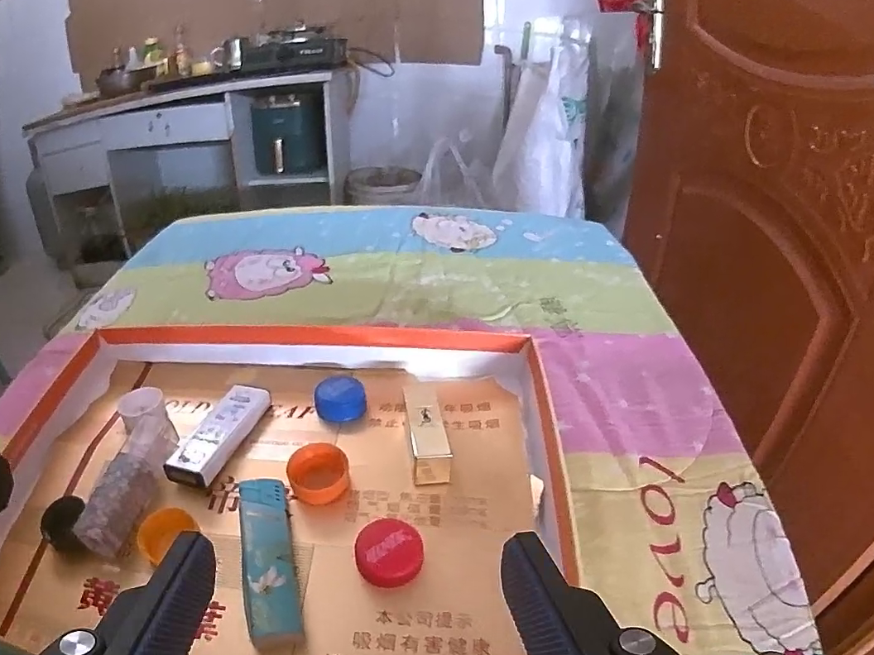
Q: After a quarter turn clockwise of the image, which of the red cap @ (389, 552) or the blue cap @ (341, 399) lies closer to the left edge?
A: the red cap
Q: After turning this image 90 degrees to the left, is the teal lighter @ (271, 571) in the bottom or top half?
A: bottom
